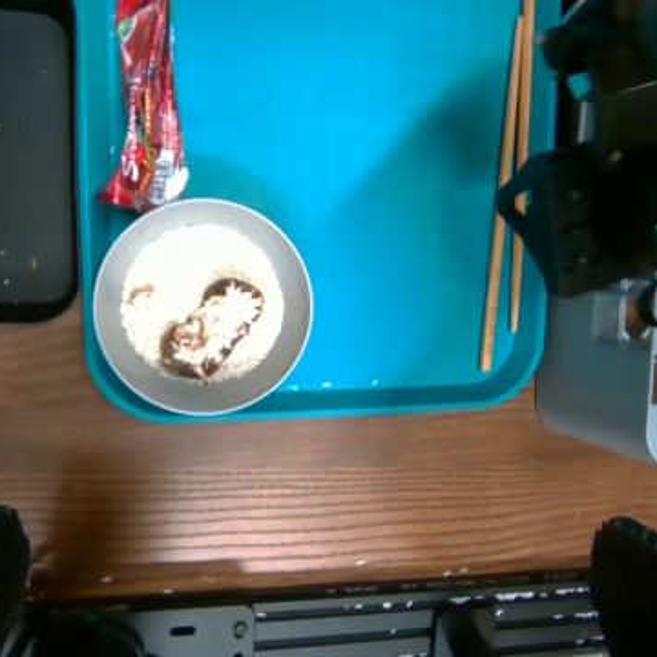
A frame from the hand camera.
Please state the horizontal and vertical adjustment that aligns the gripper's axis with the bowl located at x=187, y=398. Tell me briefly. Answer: Shift 72 mm to the left and 113 mm down.
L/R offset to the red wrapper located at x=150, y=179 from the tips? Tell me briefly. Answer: 87 mm to the left or so.
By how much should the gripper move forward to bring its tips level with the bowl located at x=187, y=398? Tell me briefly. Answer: Looks like 218 mm.
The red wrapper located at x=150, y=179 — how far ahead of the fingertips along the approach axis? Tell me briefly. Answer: Approx. 251 mm.
